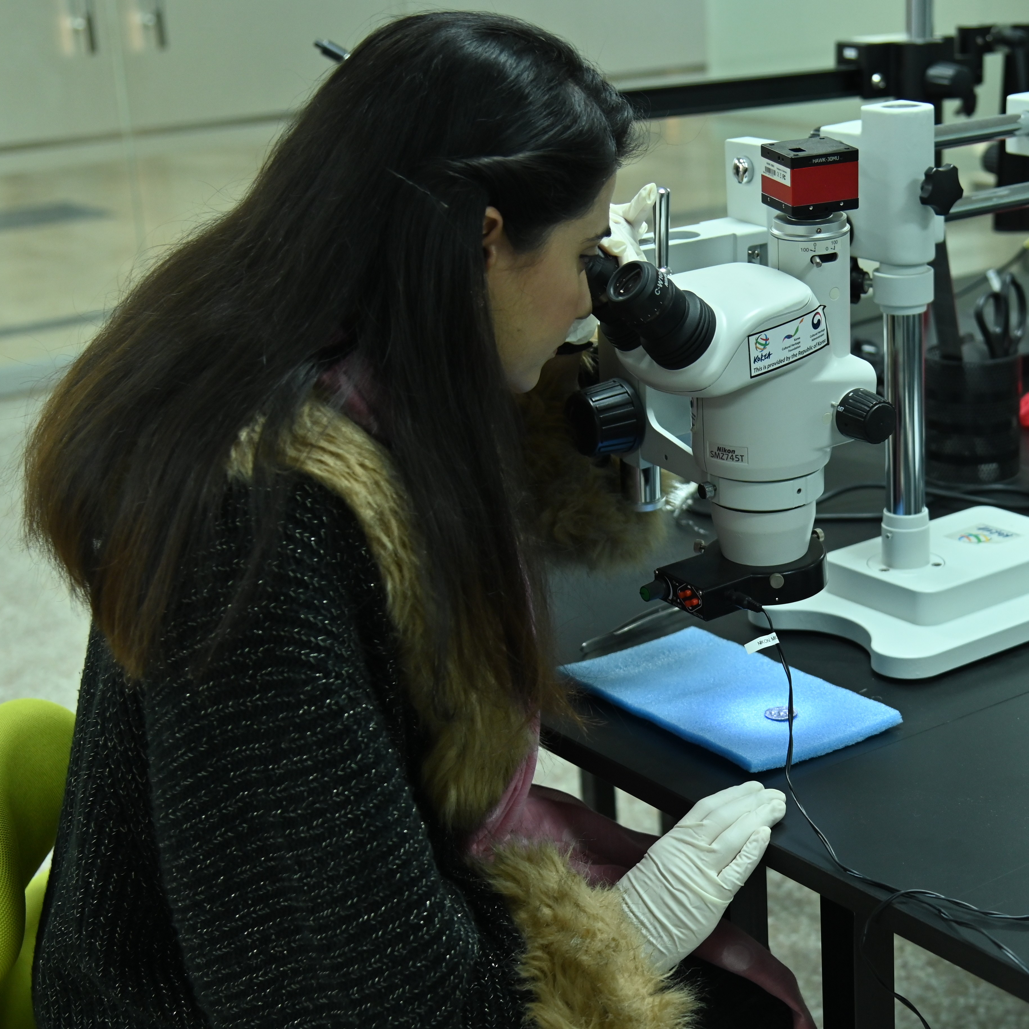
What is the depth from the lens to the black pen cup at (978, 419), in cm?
179.3
